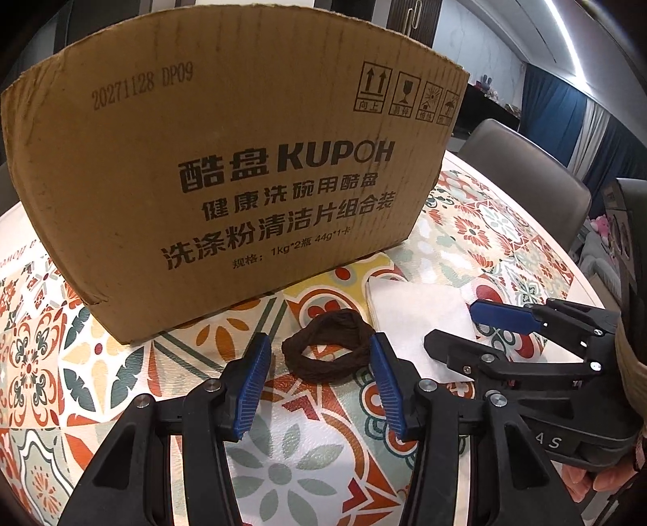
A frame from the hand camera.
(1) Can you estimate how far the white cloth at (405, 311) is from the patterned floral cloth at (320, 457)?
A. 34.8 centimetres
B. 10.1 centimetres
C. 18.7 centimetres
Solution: B
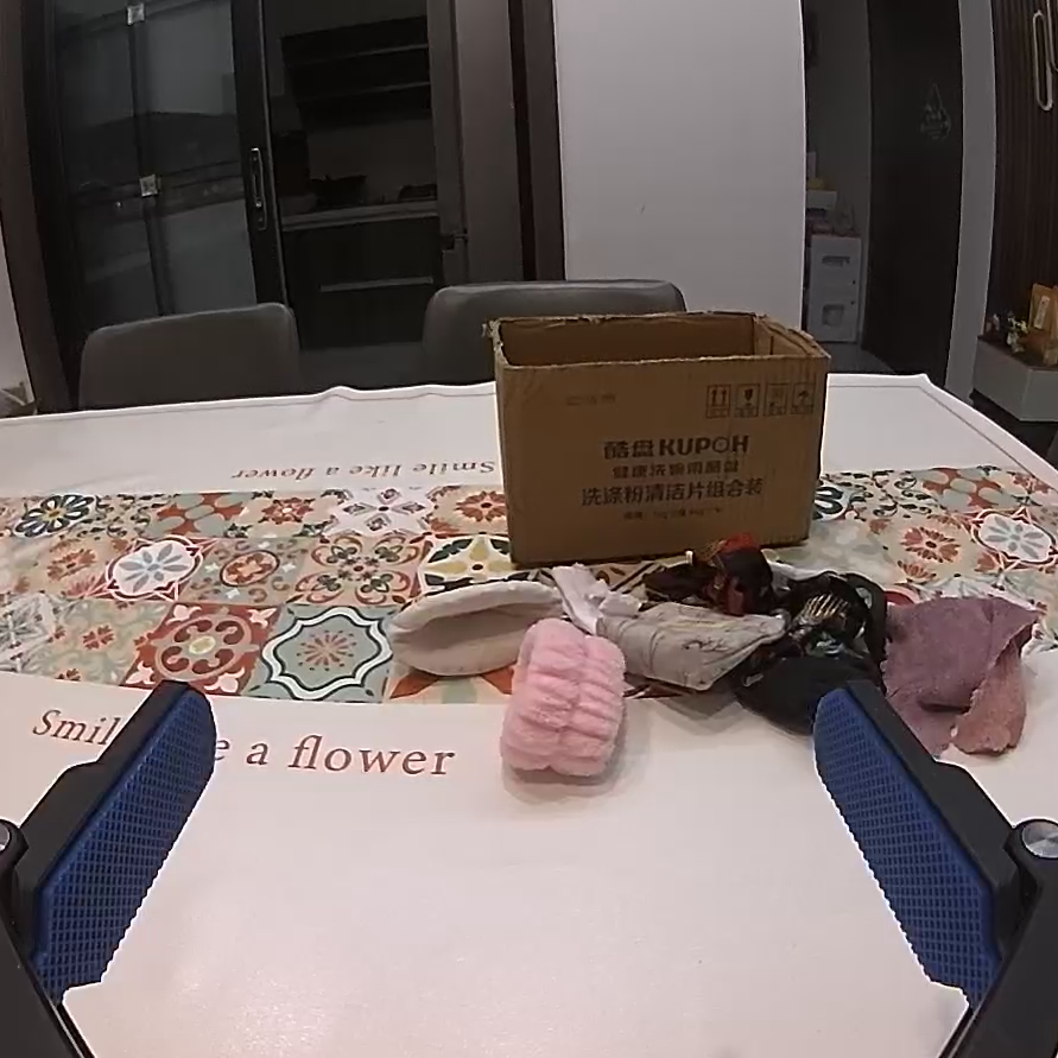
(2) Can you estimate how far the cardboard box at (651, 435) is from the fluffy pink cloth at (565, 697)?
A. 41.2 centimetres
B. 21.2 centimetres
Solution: B
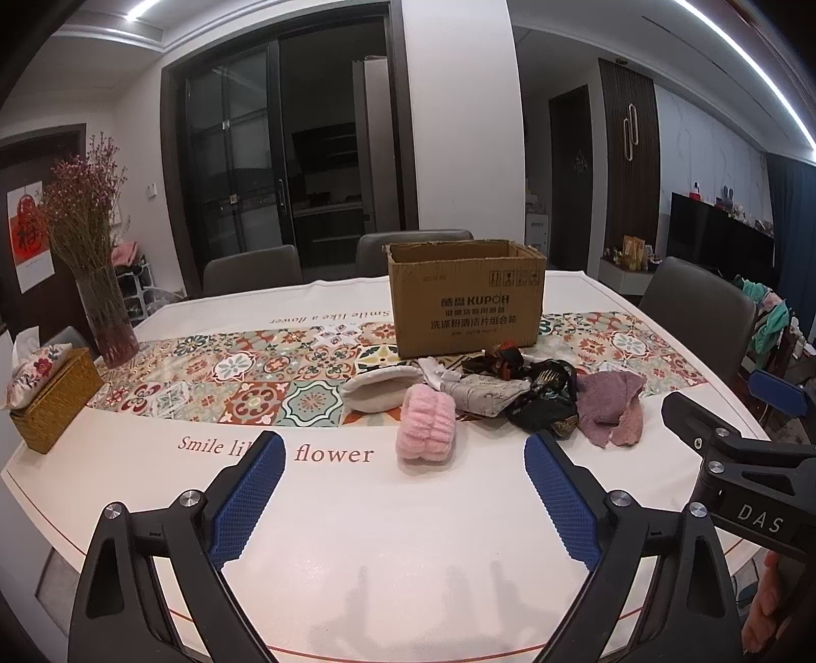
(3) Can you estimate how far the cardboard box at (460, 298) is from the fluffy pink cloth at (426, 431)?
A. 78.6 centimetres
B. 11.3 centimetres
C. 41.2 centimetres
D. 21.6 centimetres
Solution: D
